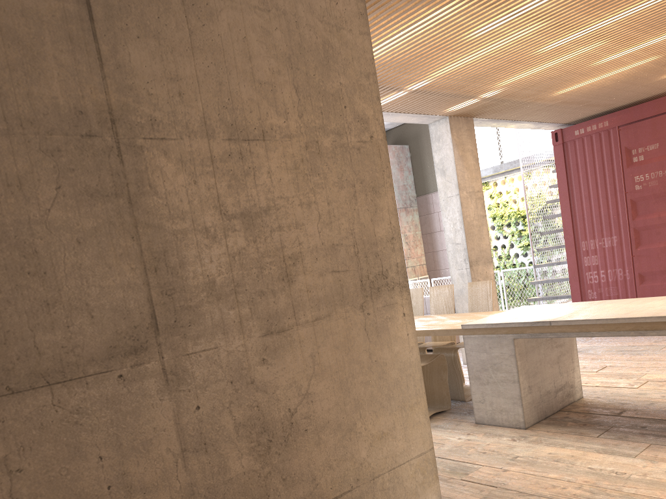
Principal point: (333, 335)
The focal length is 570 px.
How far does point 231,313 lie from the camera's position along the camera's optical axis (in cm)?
272

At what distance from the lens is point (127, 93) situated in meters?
2.43

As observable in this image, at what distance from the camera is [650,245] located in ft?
27.9

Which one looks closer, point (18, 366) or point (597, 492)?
point (18, 366)

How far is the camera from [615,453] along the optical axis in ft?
13.0

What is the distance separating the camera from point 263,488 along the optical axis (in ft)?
9.25

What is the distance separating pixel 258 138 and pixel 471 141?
544 cm

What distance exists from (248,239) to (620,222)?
7818mm

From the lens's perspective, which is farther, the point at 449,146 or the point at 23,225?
the point at 449,146

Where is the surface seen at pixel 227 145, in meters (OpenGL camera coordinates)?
(-0.51, 0.91, -2.73)

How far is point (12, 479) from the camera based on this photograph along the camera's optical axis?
212 cm

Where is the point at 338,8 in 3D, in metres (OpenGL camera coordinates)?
(0.03, 1.84, -3.20)

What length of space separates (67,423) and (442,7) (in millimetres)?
3655

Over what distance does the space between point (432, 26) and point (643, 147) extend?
18.1 feet

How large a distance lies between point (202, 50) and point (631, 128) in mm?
7775

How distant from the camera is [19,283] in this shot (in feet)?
7.06

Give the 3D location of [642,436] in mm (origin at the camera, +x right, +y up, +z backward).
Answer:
(2272, -747, -4190)

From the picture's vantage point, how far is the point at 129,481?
7.87 feet

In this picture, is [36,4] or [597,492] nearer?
[36,4]

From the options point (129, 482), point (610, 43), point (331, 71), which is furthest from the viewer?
point (610, 43)

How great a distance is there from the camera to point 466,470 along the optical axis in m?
4.13

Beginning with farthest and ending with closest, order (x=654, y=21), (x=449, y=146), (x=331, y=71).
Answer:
(x=449, y=146), (x=654, y=21), (x=331, y=71)

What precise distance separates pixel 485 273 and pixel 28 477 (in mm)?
6538
